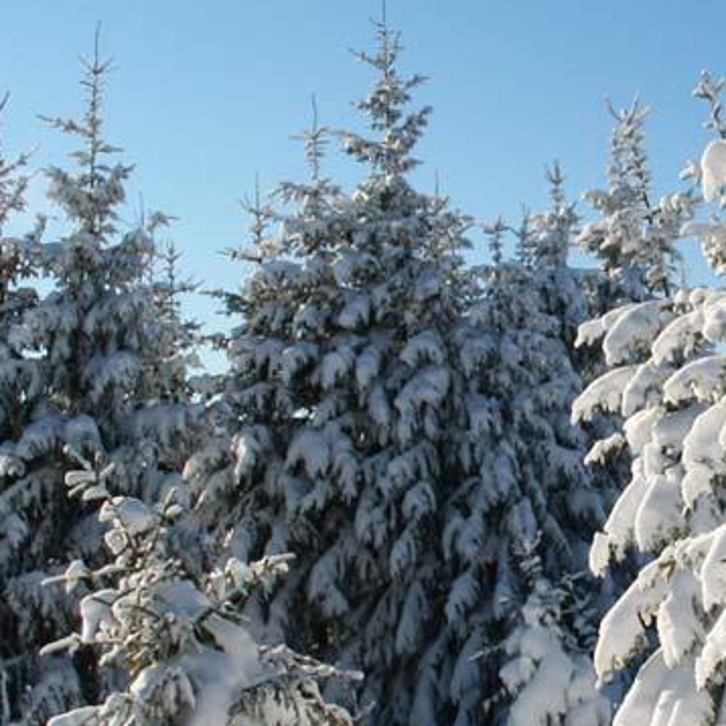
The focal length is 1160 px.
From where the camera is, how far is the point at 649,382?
1221cm

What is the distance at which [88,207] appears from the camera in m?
20.0

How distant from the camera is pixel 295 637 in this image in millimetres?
21231

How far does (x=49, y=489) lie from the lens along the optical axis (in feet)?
61.6

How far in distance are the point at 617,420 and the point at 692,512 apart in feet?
40.5

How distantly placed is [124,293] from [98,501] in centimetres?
358

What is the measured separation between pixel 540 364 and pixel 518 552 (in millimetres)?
4594

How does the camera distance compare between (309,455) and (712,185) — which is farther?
(309,455)

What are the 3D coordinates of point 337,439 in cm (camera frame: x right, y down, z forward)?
(-46, 137, 2104)

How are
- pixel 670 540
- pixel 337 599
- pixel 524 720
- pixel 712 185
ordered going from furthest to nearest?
1. pixel 337 599
2. pixel 524 720
3. pixel 670 540
4. pixel 712 185

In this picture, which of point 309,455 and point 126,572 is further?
point 309,455

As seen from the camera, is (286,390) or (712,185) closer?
(712,185)

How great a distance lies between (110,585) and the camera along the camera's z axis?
59.2ft

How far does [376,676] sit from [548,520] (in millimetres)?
4257

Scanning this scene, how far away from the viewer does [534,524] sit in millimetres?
19972

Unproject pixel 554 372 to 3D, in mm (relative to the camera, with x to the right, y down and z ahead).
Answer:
(3762, 177, 22696)

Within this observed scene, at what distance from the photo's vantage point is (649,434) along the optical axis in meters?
11.8

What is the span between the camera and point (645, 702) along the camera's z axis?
34.8ft

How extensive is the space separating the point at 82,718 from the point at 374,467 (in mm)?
11966

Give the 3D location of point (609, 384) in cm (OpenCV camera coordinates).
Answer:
(275, 24, 1290)

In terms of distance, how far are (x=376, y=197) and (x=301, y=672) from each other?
14818 millimetres

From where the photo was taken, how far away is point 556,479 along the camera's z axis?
73.5 ft

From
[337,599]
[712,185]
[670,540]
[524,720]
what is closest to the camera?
[712,185]
